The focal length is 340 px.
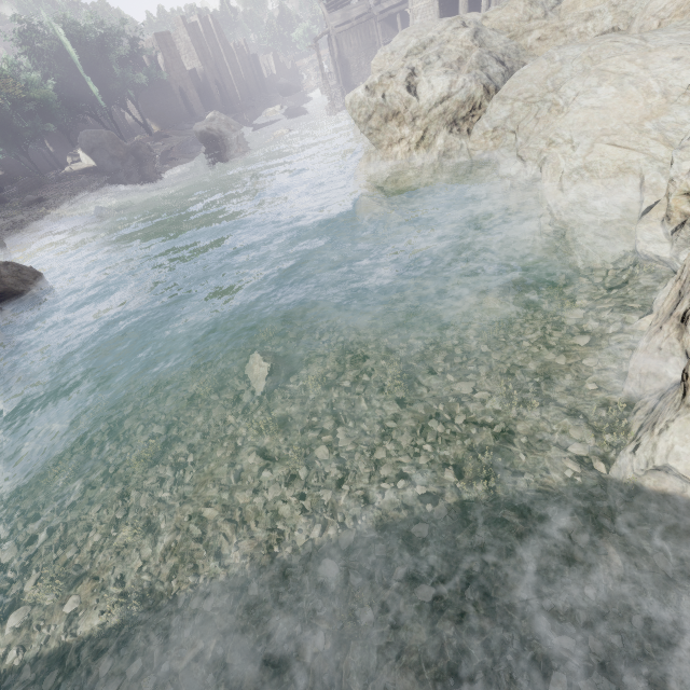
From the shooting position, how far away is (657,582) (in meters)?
2.41

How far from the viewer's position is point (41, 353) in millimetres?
8609

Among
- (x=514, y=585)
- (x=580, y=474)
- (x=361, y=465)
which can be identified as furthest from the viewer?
(x=361, y=465)

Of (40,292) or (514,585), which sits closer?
(514,585)

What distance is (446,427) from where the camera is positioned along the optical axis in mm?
3934

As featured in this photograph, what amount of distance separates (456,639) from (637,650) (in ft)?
3.70

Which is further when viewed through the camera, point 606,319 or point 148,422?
point 148,422

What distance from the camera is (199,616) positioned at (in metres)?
3.21

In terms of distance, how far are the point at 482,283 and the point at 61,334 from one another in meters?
11.0

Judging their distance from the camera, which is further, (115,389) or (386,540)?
(115,389)

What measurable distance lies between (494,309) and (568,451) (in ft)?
9.12

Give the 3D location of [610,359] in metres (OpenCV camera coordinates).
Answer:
(3.00, 0.16, 3.89)

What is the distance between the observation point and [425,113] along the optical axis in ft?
28.9

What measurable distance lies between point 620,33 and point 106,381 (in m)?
13.3

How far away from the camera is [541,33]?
973 cm

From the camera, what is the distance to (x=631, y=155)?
17.1 ft

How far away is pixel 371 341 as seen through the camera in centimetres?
562

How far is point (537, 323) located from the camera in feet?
15.3

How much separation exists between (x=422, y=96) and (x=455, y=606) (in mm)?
10331

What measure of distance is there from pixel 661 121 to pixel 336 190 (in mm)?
10691

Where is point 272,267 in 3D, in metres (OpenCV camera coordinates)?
(-2.05, -2.18, 9.74)

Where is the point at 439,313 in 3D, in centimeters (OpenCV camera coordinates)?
(170, -57, 621)

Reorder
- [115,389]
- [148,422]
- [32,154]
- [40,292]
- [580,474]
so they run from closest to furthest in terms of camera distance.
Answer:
[580,474], [148,422], [115,389], [40,292], [32,154]
